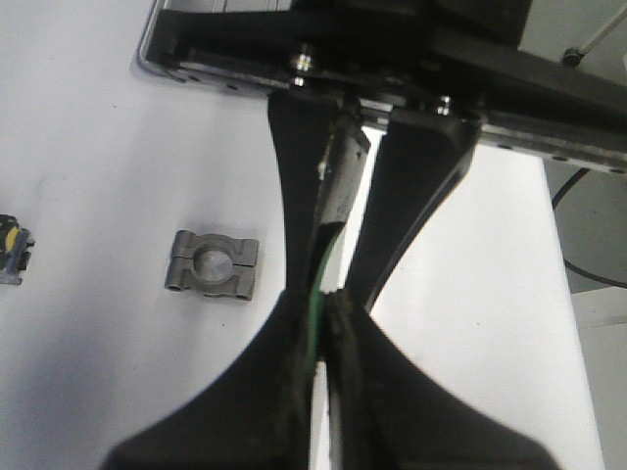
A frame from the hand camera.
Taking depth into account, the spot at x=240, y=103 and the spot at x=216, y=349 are 18.9 cm apart.
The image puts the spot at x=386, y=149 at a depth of 13.1 cm.
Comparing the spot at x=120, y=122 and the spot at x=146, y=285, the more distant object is the spot at x=120, y=122.
